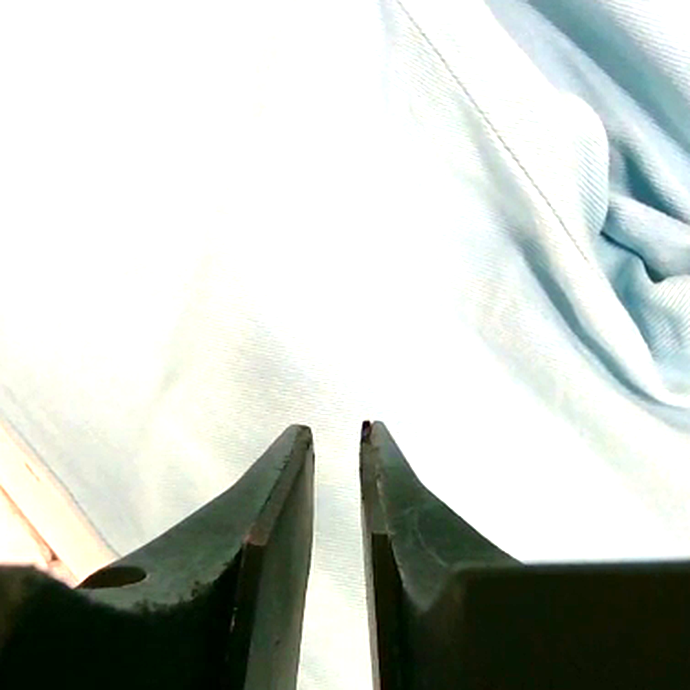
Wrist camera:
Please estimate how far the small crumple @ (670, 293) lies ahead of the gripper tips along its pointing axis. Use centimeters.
7.0

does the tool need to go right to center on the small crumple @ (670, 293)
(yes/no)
Yes

